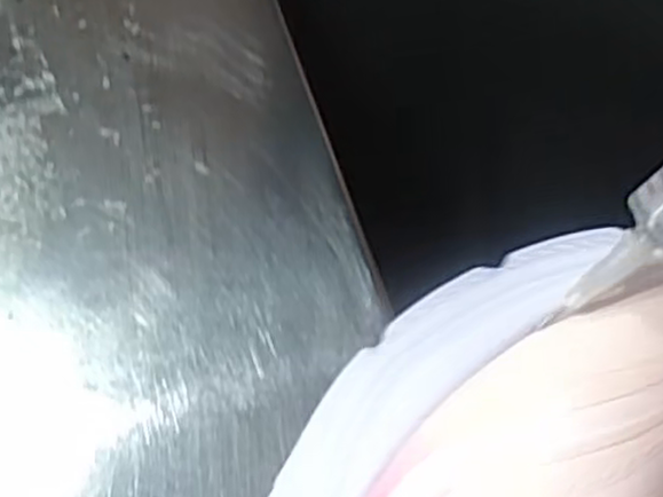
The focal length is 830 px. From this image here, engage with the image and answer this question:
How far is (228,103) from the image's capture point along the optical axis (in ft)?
0.997

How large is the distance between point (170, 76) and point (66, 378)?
11.6 centimetres

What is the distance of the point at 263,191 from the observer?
0.290 metres

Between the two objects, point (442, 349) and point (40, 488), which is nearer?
point (442, 349)

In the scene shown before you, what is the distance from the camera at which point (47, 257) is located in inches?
10.81

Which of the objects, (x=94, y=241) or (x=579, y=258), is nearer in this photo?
(x=579, y=258)

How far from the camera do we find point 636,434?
15.8 centimetres

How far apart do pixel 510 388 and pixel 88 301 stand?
0.156m

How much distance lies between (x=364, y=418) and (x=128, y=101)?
0.556 feet

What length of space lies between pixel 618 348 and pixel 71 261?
0.181 meters

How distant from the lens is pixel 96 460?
9.97 inches

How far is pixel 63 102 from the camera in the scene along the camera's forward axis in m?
0.297

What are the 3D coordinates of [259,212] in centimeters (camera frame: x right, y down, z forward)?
(-2.5, -1.2, 28.6)

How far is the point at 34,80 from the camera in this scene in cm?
29.9

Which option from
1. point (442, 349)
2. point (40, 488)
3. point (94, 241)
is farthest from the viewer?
point (94, 241)

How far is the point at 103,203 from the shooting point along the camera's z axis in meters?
0.284

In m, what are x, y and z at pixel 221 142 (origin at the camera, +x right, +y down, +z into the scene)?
(-0.039, -0.037, 0.297)

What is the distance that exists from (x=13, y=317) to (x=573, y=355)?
0.602 feet

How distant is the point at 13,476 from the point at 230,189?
0.121m

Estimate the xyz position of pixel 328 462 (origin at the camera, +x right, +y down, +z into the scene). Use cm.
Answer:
(-0.1, 4.7, 17.9)

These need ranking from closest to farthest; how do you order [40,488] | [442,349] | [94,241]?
[442,349]
[40,488]
[94,241]

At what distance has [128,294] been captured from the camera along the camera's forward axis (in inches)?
10.71
